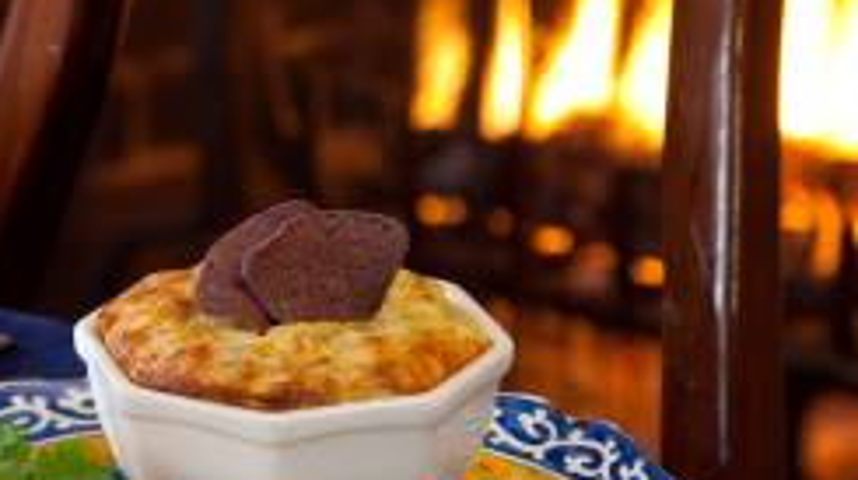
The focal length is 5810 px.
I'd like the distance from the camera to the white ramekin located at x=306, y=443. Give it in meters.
1.65 metres
